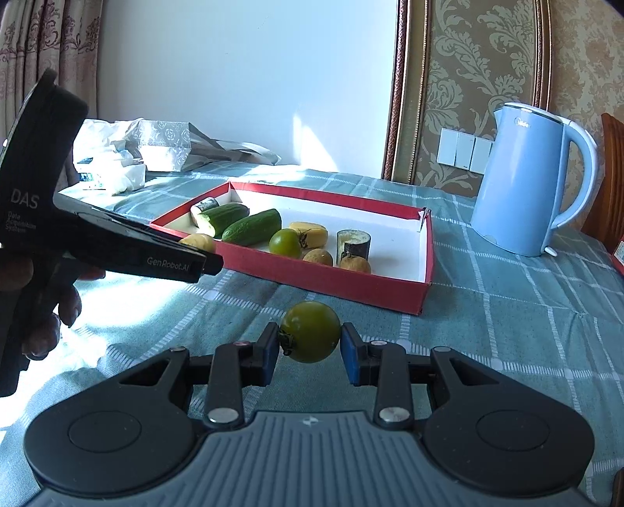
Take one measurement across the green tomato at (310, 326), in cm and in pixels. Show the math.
Real size ≈ 3.0 cm
Endpoints: (310, 301), (310, 362)
Size in pixels = 362 − 301 = 61 px
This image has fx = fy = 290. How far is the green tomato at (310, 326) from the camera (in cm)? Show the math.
Distance from the camera = focal length × real size / size in pixels = 290 × 3.0 / 61 = 14.3 cm
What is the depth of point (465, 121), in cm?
57.1
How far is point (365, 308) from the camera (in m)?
0.261
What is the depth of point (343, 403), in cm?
17.6
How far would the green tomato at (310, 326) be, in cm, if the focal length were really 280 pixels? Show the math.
Distance from the camera = focal length × real size / size in pixels = 280 × 3.0 / 61 = 13.8 cm
